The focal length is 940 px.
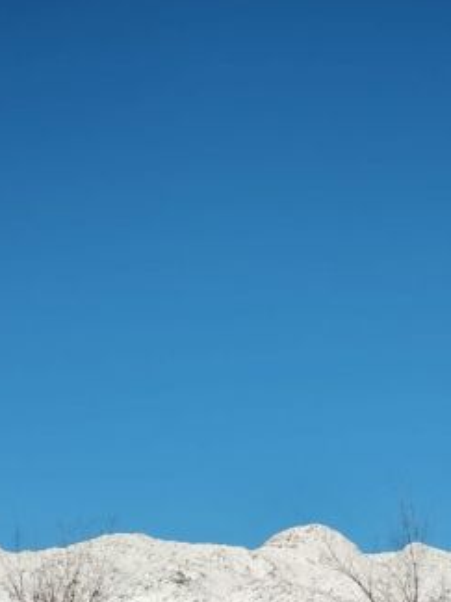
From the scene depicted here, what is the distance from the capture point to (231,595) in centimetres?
7274

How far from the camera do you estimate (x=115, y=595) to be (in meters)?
70.8

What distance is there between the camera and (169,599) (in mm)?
69391

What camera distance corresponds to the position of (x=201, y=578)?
76.6m

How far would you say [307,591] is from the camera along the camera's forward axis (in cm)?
7544

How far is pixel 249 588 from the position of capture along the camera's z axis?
75086 millimetres

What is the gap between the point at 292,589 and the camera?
75.4 meters
